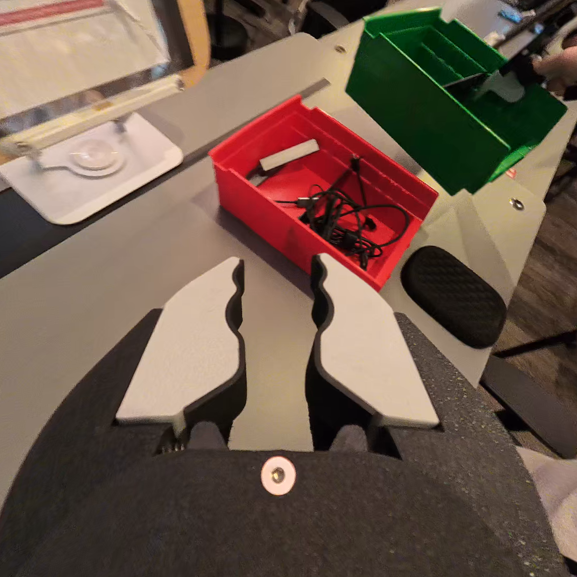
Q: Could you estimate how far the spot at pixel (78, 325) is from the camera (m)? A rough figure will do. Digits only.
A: 0.34
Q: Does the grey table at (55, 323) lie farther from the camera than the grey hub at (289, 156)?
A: No
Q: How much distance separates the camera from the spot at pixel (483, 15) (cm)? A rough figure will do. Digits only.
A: 117
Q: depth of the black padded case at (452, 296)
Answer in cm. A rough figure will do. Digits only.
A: 47
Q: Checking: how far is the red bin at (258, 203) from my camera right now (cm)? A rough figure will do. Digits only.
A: 38
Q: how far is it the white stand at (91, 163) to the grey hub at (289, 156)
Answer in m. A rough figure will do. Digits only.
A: 0.31
